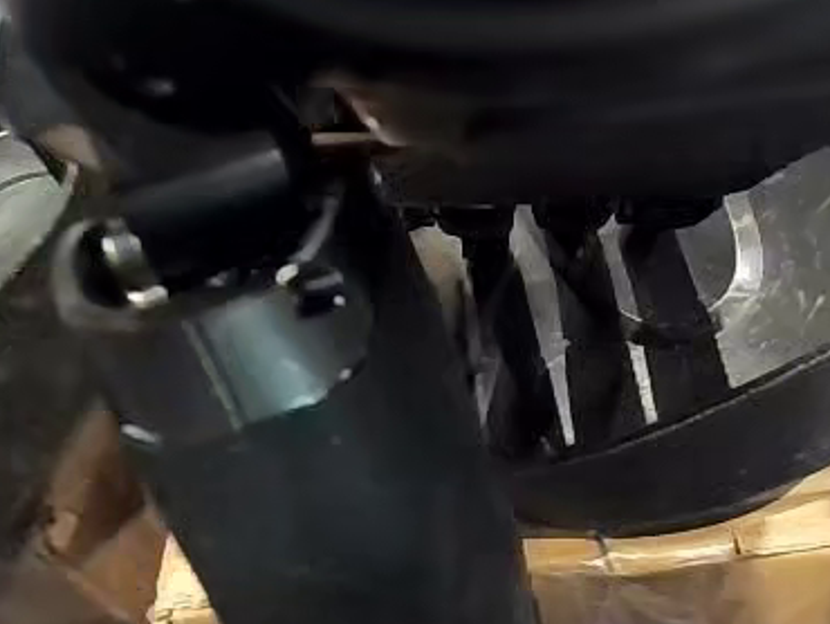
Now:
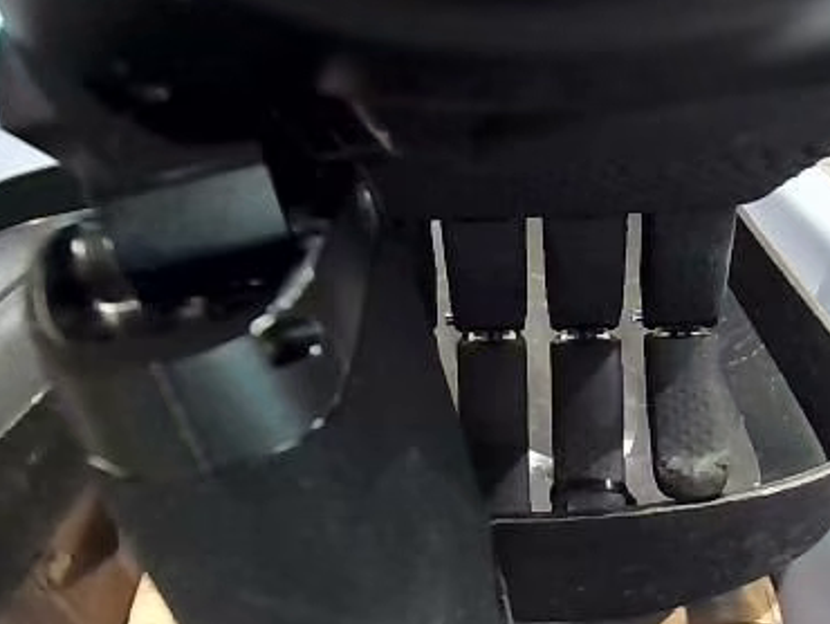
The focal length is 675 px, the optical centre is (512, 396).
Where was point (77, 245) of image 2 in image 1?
on the gripper
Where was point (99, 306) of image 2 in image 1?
on the gripper
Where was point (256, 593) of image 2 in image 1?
on the gripper
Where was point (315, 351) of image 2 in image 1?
on the gripper
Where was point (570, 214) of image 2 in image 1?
on the gripper
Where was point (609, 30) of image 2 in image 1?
on the gripper
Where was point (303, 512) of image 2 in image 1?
on the gripper
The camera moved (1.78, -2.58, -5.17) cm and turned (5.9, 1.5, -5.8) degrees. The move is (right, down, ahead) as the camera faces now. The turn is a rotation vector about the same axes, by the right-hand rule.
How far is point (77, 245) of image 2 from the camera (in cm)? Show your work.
In image 1: it moves with the camera, so can't triangulate
Depth ~ 5.7 cm
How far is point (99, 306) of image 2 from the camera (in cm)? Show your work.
In image 1: it moves with the camera, so can't triangulate
Depth ~ 5.5 cm
